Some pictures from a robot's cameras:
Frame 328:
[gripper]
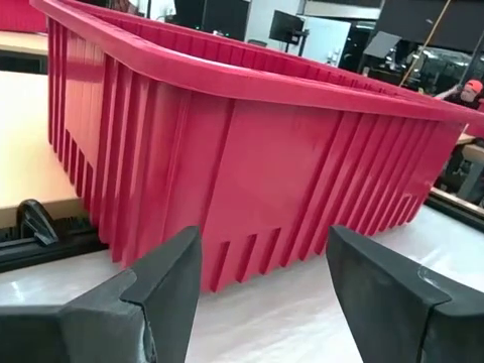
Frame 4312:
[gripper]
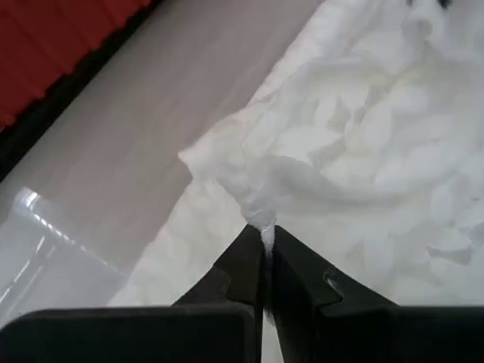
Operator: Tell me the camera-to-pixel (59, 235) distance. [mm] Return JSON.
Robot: {"answer_mm": 219}
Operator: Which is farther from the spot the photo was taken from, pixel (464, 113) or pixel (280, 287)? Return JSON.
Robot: {"answer": "pixel (464, 113)"}
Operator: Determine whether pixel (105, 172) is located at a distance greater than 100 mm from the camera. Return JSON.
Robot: {"answer": true}
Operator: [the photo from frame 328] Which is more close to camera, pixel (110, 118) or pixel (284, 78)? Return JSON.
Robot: {"answer": "pixel (284, 78)"}
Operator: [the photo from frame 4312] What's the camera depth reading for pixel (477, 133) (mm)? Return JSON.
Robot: {"answer_mm": 156}
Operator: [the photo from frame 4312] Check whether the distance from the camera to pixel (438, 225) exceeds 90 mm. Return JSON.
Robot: {"answer": true}
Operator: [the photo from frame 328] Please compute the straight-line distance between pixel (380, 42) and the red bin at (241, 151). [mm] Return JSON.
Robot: {"answer_mm": 3901}
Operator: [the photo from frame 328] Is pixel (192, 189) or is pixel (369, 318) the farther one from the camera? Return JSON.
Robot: {"answer": "pixel (192, 189)"}
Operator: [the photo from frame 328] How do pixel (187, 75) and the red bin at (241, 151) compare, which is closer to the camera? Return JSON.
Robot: {"answer": "pixel (187, 75)"}
